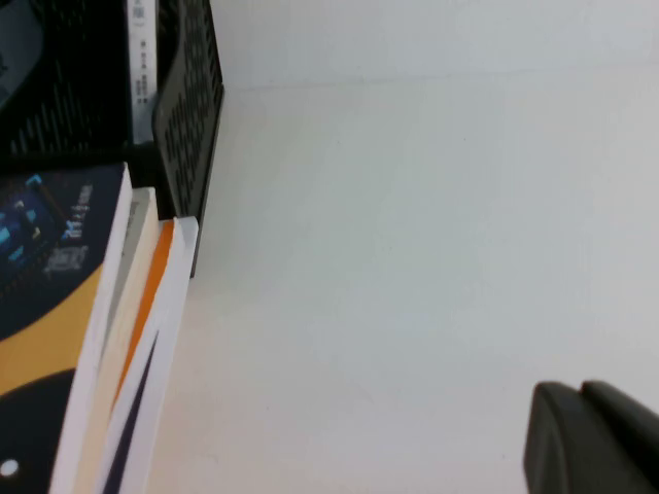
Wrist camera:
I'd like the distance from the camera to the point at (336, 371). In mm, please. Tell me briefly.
Along the camera's viewing axis, the point at (336, 371) is 321 mm out.
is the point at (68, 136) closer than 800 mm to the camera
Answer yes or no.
Yes.
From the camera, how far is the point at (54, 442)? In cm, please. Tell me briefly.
Relative to the camera, the point at (54, 442) sits at a depth of 17.9 cm.
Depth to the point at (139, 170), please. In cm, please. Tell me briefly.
Measured from the camera, the point at (139, 170) is 31.8 cm away.
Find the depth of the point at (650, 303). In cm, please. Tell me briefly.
In this image, the depth of the point at (650, 303) is roughly 35.2 cm.
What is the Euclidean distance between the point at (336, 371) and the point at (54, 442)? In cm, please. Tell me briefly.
As the crow flies, the point at (336, 371) to the point at (54, 442) is 16.3 cm.
